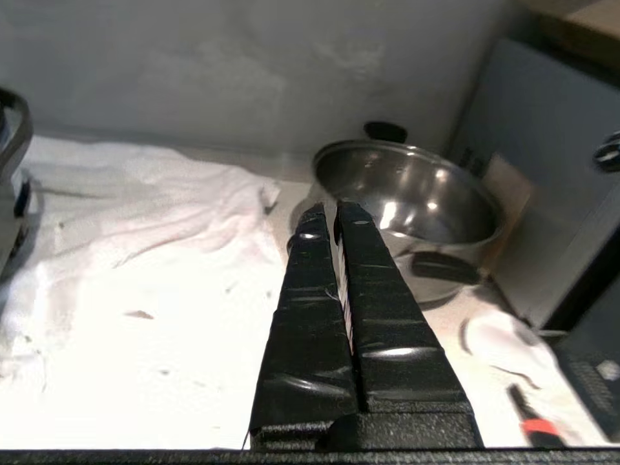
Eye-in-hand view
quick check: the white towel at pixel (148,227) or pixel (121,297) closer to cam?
Looks like pixel (121,297).
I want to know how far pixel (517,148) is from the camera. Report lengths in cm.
54.7 centimeters.
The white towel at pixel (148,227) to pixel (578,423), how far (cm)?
Best guess: 52.2 centimeters.
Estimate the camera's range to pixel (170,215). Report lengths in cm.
Roughly 52.4 centimeters.
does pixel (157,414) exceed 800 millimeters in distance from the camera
No
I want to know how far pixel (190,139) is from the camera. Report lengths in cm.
Maybe 66.8 centimeters.
